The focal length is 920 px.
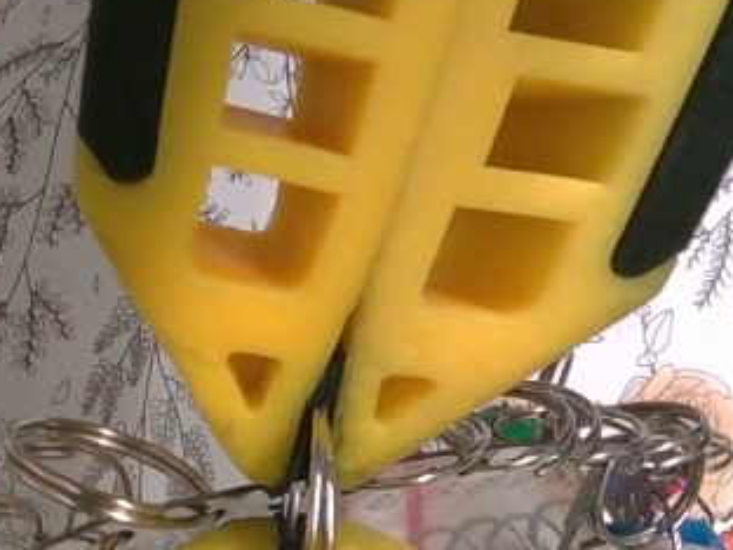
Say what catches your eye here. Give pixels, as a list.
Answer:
- keyring (311,508)

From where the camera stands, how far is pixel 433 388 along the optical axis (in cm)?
8.4

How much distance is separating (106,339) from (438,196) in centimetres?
17.7

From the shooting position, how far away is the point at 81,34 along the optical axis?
258 millimetres

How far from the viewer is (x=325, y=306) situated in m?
0.08

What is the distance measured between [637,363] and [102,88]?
0.629 ft

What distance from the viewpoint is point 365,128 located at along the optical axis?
69 mm

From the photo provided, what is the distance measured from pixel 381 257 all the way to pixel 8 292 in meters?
0.19

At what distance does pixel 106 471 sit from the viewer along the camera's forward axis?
0.22 metres

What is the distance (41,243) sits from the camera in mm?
240

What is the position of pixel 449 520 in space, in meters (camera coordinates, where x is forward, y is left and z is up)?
(0.214, -0.018, -0.056)

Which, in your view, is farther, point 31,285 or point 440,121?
point 31,285

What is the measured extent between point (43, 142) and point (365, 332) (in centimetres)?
19.6

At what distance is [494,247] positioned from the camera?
3.32 inches

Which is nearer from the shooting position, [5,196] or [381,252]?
[381,252]

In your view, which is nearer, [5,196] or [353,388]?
[353,388]

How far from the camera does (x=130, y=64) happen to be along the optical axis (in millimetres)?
65

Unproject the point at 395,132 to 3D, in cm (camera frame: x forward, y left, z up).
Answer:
(7.0, -0.2, 1.1)
